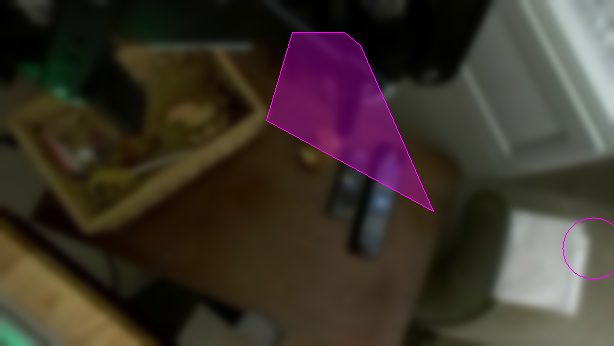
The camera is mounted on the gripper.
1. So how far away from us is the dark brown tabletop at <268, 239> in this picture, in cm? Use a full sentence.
In this image, the depth of the dark brown tabletop at <268, 239> is roughly 62.5 centimeters.
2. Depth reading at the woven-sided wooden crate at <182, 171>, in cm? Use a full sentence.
From where the picture was taken, the woven-sided wooden crate at <182, 171> is about 50.5 centimeters away.
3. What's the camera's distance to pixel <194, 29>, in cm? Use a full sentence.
The distance from the camera to pixel <194, 29> is 9.0 centimeters.
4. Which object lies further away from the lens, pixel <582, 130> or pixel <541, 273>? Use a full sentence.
Of pixel <582, 130> and pixel <541, 273>, the more distant from the viewpoint is pixel <541, 273>.
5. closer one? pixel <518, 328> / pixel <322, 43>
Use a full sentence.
Depth-wise, of pixel <518, 328> and pixel <322, 43>, the nearer is pixel <322, 43>.
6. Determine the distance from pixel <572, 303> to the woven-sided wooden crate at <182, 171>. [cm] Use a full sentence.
The segment joining pixel <572, 303> and the woven-sided wooden crate at <182, 171> has a length of 61.7 centimeters.
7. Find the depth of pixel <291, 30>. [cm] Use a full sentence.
The estimated depth of pixel <291, 30> from the camera is 8.2 centimeters.
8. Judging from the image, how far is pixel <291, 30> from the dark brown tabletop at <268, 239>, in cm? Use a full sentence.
The distance of pixel <291, 30> from the dark brown tabletop at <268, 239> is about 56.8 centimeters.
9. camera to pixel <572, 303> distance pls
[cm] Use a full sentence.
In this image, the depth of pixel <572, 303> is roughly 53.6 centimeters.
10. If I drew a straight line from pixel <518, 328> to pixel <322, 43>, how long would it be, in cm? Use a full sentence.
The direct distance between pixel <518, 328> and pixel <322, 43> works out to 67.7 centimeters.
